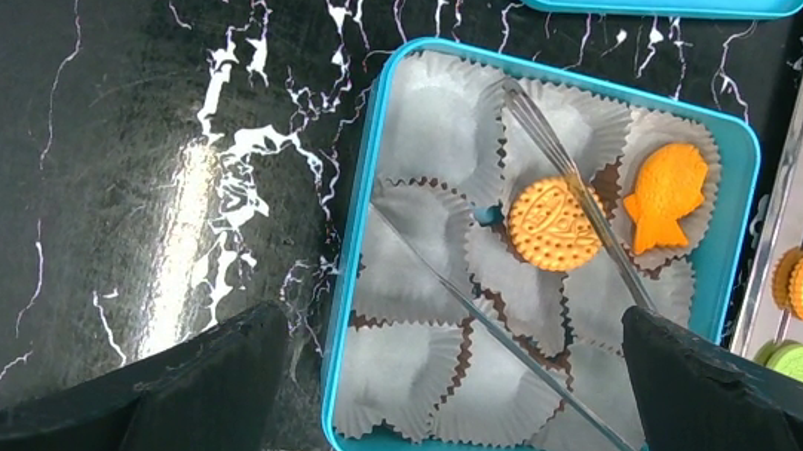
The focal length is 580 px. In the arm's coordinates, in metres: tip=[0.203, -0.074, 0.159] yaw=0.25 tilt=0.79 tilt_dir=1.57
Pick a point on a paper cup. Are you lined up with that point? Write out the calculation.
Paper cup: at (398, 365)
Going straight down, the gripper lands at: (394, 257)
Error right in the picture ~ 0.002 m
Error up in the picture ~ -0.052 m
Picture right, in the arm's axes = (cos(yaw), sin(yaw)) = (cos(0.25), sin(0.25)) = (0.969, 0.247)
Picture up, in the arm's axes = (-sin(yaw), cos(yaw)) = (-0.247, 0.969)
Move = error right * picture right + error up * picture up = 0.002 * (0.969, 0.247) + (-0.052) * (-0.247, 0.969) = (0.015, -0.050) m
Target = tip + move = (0.203, -0.074) + (0.015, -0.050) = (0.218, -0.124) m
Distance to move = sqrt(0.015**2 + (-0.050)**2) = 0.052 m
Lined up (within 0.02 m)? 0.052 >= 0.02, so no
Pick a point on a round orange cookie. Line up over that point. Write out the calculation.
Round orange cookie: at (549, 230)
Going straight down, the gripper lands at: (394, 257)
Error right in the picture ~ 0.076 m
Error up in the picture ~ 0.012 m
Picture right, in the arm's axes = (cos(yaw), sin(yaw)) = (cos(0.25), sin(0.25)) = (0.969, 0.247)
Picture up, in the arm's axes = (-sin(yaw), cos(yaw)) = (-0.247, 0.969)
Move = error right * picture right + error up * picture up = 0.076 * (0.969, 0.247) + 0.012 * (-0.247, 0.969) = (0.071, 0.030) m
Target = tip + move = (0.203, -0.074) + (0.071, 0.030) = (0.274, -0.044) m
Distance to move = sqrt(0.071**2 + 0.030**2) = 0.077 m
Already lined up (within 0.02 m)? 0.077 >= 0.02, so no
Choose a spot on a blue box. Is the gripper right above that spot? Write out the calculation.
Blue box: at (716, 257)
Going straight down, the gripper lands at: (394, 257)
Error right in the picture ~ 0.159 m
Error up in the picture ~ 0.000 m
Picture right, in the arm's axes = (cos(yaw), sin(yaw)) = (cos(0.25), sin(0.25)) = (0.969, 0.247)
Picture up, in the arm's axes = (-sin(yaw), cos(yaw)) = (-0.247, 0.969)
Move = error right * picture right + error up * picture up = 0.159 * (0.969, 0.247) + 0.000 * (-0.247, 0.969) = (0.154, 0.039) m
Target = tip + move = (0.203, -0.074) + (0.154, 0.039) = (0.357, -0.035) m
Distance to move = sqrt(0.154**2 + 0.039**2) = 0.159 m
Lined up (within 0.02 m)? 0.159 >= 0.02, so no
